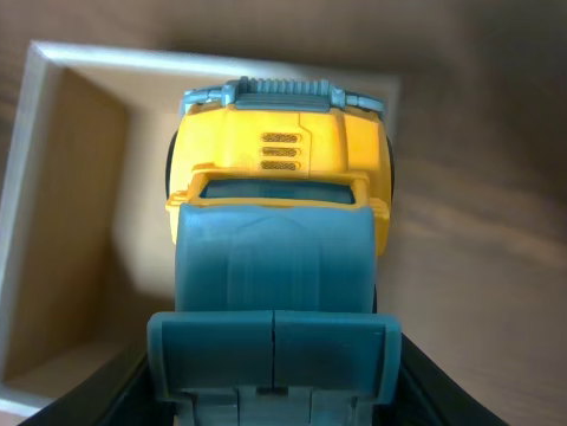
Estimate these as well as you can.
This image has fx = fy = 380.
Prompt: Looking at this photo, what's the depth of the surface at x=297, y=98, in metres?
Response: approximately 0.091 metres

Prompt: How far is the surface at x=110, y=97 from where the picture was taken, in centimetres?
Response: approximately 25.5 centimetres

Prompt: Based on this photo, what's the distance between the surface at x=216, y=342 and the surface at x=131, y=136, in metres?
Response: approximately 0.264 metres

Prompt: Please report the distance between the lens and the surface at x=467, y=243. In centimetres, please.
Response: approximately 27.2 centimetres

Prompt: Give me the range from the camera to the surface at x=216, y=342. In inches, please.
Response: approximately 2.7 inches

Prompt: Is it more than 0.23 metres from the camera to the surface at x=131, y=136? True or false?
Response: true

